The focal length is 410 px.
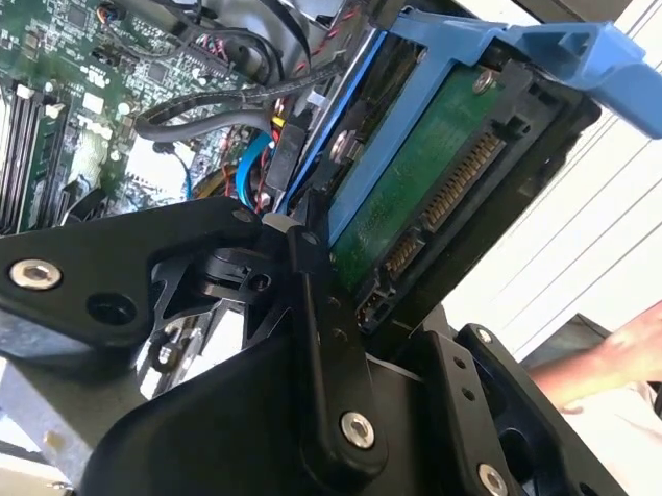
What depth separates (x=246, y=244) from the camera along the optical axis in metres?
0.110

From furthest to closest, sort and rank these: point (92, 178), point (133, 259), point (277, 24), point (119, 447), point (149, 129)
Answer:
point (92, 178), point (277, 24), point (149, 129), point (133, 259), point (119, 447)

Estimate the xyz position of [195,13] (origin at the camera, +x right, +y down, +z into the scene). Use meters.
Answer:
(-0.092, -0.160, 0.276)

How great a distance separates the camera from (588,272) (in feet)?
1.381

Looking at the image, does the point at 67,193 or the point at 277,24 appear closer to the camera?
the point at 277,24

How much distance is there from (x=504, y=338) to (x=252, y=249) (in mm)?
430

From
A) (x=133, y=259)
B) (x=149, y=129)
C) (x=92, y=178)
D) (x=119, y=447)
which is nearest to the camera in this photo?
(x=119, y=447)

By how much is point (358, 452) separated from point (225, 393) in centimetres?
2.3

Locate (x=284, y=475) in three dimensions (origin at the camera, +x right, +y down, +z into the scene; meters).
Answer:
(-0.007, 0.034, 0.061)

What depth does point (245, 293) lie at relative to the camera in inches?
4.36

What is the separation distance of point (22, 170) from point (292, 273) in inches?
12.86

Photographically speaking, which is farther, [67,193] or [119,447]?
[67,193]

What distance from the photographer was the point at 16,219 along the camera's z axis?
0.345m

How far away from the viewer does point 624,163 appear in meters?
0.356

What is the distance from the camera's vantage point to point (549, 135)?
0.081 metres

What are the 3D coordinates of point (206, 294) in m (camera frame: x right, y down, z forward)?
(-0.033, 0.012, 0.108)

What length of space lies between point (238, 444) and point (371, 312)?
56 mm

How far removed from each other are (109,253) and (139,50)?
275mm

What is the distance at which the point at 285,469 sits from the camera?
0.062 metres

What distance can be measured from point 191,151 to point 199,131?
0.199 meters

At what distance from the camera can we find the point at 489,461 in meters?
0.074

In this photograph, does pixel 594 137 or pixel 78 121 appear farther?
pixel 594 137

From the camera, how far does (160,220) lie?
90mm
